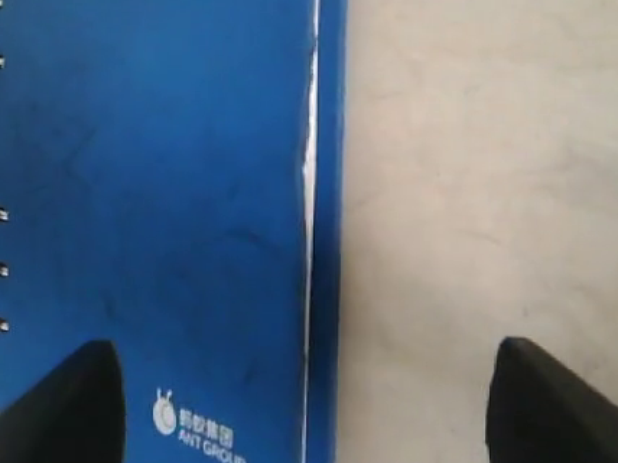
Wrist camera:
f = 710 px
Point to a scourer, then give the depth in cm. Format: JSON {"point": null, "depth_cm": null}
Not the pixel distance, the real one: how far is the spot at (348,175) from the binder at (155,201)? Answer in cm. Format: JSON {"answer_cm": 5.8}
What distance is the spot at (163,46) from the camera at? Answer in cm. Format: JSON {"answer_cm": 18.1}
